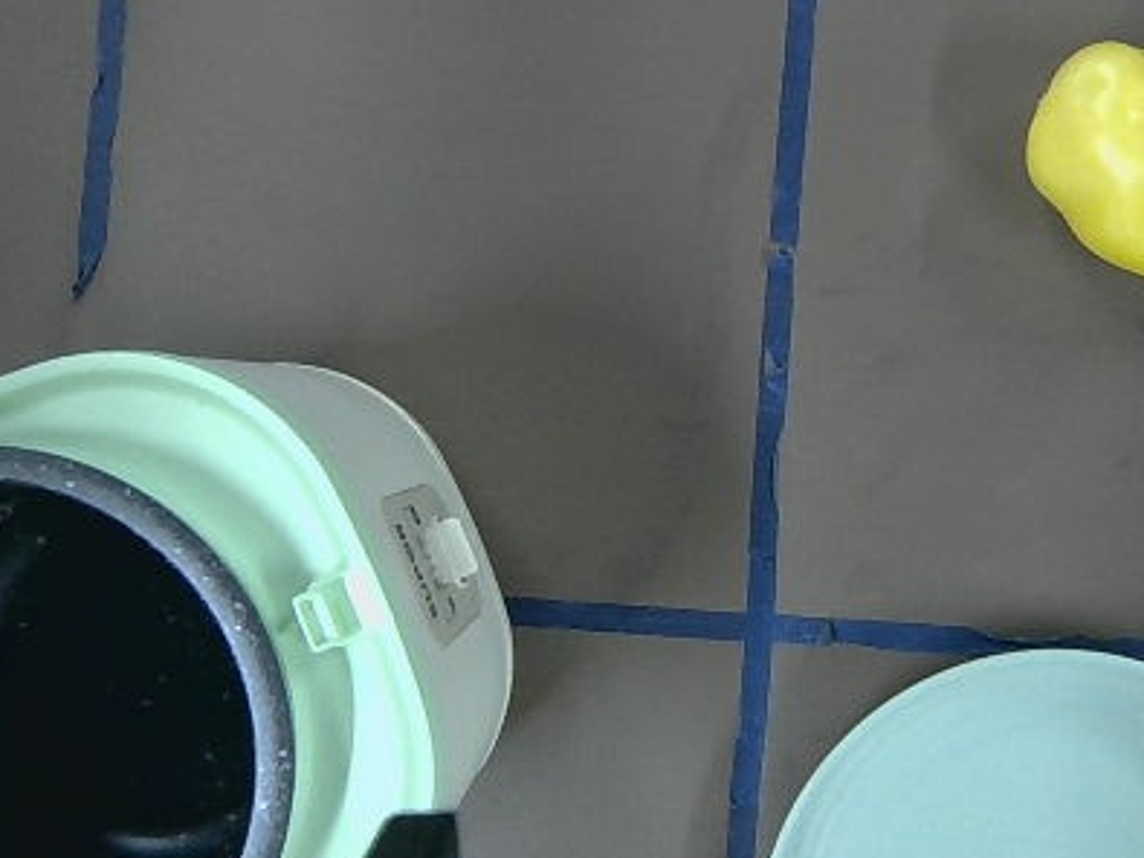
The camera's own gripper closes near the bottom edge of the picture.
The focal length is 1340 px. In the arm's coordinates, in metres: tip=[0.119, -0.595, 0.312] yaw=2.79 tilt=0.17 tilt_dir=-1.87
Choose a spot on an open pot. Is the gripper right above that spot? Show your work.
Open pot: at (36, 752)
Spot straight below the gripper: (809, 573)
Offset right in the picture ≈ -0.241 m
Offset up in the picture ≈ -0.046 m
Picture right, in the arm's axes = (cos(yaw), sin(yaw)) = (cos(2.79), sin(2.79)) = (-0.939, 0.344)
Picture up, in the arm's axes = (-sin(yaw), cos(yaw)) = (-0.344, -0.939)
Move = offset right × picture right + offset up × picture up = -0.241 × (-0.939, 0.344) + (-0.046) × (-0.344, -0.939) = (0.242, -0.040) m
New position = tip + move = (0.119, -0.595) + (0.242, -0.040) = (0.361, -0.635) m
Length of the move = √(0.242² + (-0.040)²) = 0.245 m
Lined up (within 0.02 m)? 0.245 ≥ 0.02, so no
